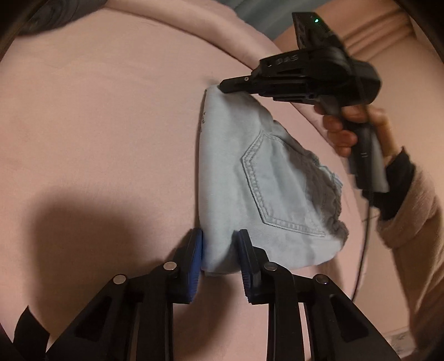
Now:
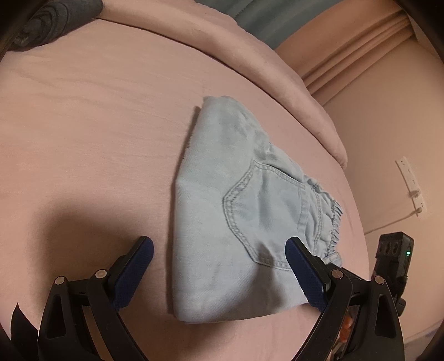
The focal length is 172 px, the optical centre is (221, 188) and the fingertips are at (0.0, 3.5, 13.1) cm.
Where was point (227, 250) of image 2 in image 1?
[248, 207]
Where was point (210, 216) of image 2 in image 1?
[231, 176]
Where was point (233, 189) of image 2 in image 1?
[248, 150]
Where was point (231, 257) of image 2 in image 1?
[252, 214]
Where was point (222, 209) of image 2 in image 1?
[242, 168]
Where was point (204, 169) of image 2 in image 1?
[222, 139]
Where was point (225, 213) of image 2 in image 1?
[245, 171]
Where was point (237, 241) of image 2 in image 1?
[255, 199]
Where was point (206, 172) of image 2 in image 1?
[224, 141]
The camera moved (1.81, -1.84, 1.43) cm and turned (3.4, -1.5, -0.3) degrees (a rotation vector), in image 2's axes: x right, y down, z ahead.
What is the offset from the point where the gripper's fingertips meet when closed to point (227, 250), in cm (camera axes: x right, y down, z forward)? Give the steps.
Match in image 1: (248, 207)
Lens distortion: too large to triangulate
Depth: about 11.1 cm
Right of the camera: about 0.4 cm
Down from the camera: about 4.2 cm
Offset = (right, down, depth) - fingertips = (0.4, 4.2, 11.1) - (0.0, 3.5, 13.1) = (0.4, 0.7, -2.0) cm
Between the fingers? yes
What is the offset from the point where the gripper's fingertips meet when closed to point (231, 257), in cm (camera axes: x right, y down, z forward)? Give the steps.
Match in image 1: (252, 214)
Lens distortion: too large to triangulate
Depth: about 11.1 cm
Right of the camera: about 0.7 cm
Down from the camera: about 4.7 cm
Offset = (right, down, depth) - fingertips = (0.7, 4.7, 11.1) - (0.0, 3.5, 13.1) = (0.7, 1.2, -2.0) cm
Between the fingers? yes
